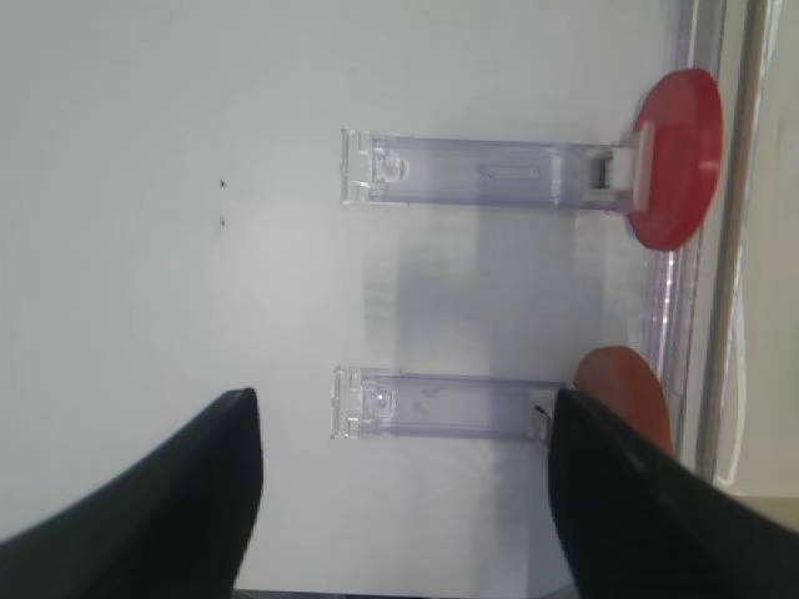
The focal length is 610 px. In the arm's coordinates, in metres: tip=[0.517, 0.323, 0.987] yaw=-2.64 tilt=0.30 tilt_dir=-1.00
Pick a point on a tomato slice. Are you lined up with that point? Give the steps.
Tomato slice: at (674, 157)
Where the gripper would land: (408, 296)
Offset right in the image ≈ 0.113 m
Offset up in the image ≈ 0.066 m
Image right, in the arm's axes = (cos(yaw), sin(yaw)) = (cos(-2.64), sin(-2.64)) = (-0.877, -0.481)
Image up, in the arm's axes = (-sin(yaw), cos(yaw)) = (0.481, -0.877)
Move = offset right × image right + offset up × image up = 0.113 × (-0.877, -0.481) + 0.066 × (0.481, -0.877) = (-0.067, -0.112) m
Target = tip + move = (0.517, 0.323) + (-0.067, -0.112) = (0.450, 0.211) m
Distance to move = √((-0.067)² + (-0.112)²) = 0.131 m
Lined up (within 0.02 m)? 0.131 ≥ 0.02, so no
